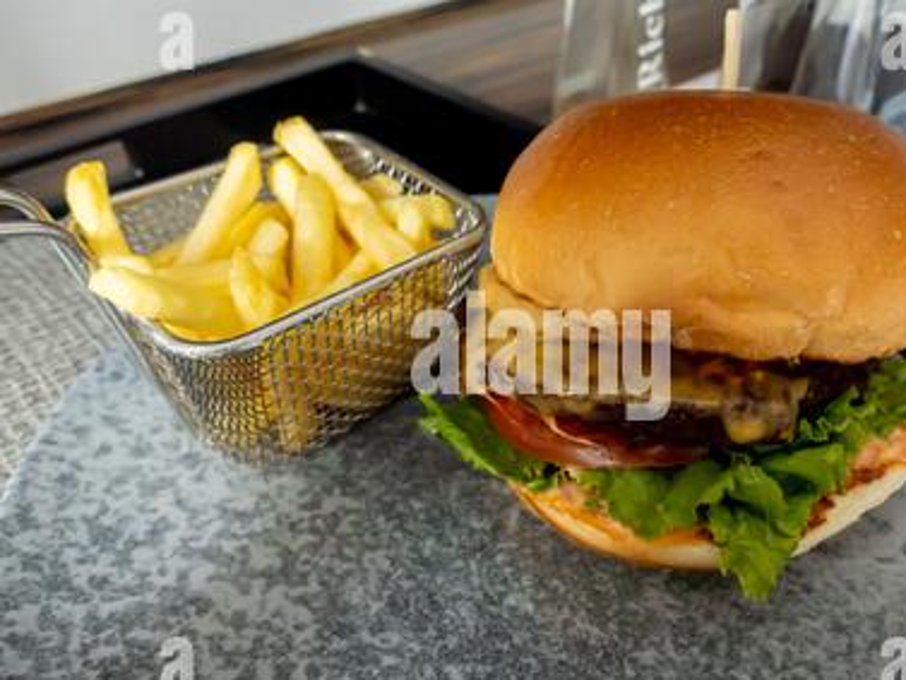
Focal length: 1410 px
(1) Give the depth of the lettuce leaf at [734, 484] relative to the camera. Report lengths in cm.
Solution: 32.7cm
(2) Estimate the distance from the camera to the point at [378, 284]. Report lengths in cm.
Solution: 35.3cm
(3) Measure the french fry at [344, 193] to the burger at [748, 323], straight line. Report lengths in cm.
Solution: 11.8cm
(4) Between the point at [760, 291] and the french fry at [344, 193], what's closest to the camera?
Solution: The point at [760, 291]
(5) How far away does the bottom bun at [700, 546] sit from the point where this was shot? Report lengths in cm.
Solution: 33.5cm
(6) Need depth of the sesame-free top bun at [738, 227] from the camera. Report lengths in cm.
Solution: 31.3cm
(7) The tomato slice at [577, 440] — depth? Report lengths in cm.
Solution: 33.2cm
